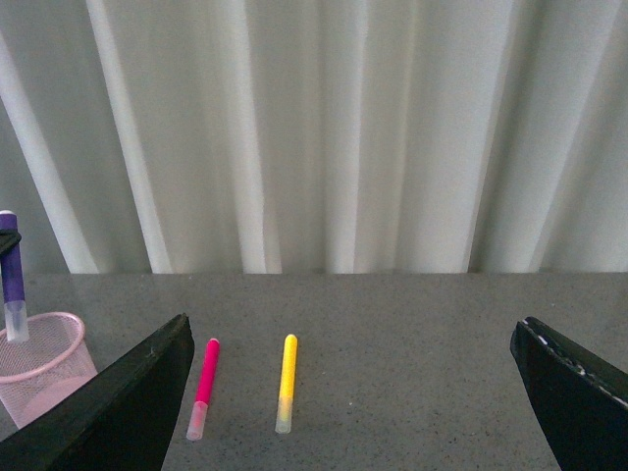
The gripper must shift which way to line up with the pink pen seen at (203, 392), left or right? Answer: left
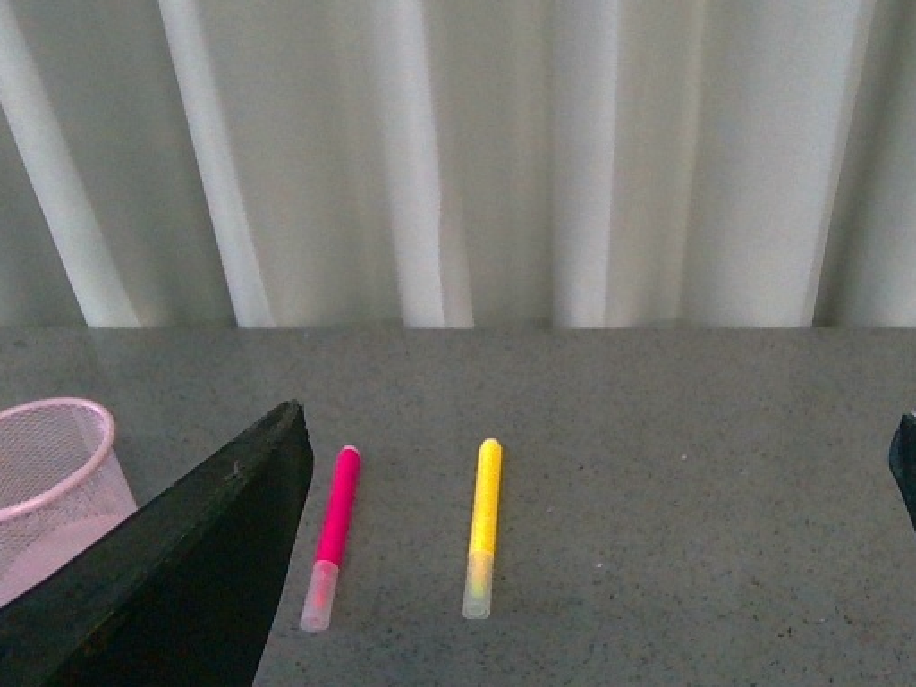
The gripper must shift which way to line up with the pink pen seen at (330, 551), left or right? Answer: left
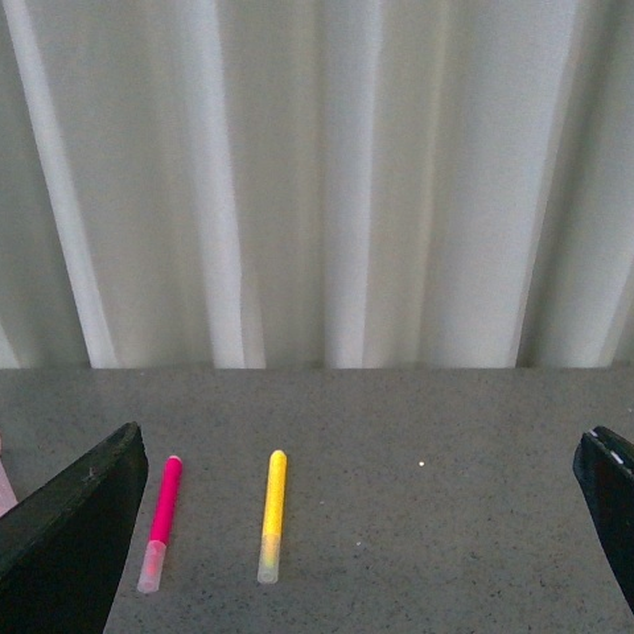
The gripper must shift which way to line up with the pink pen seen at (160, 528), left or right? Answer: left
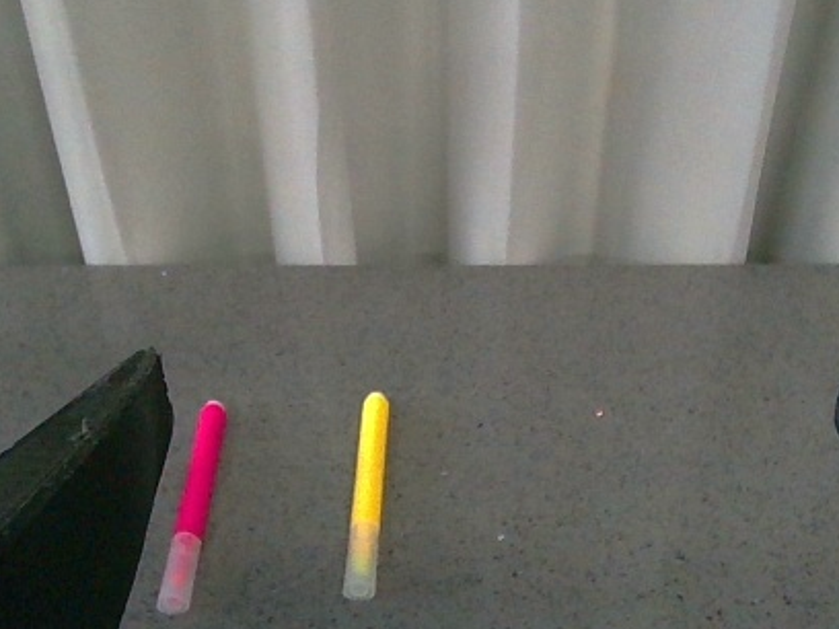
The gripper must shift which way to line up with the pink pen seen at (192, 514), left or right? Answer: left
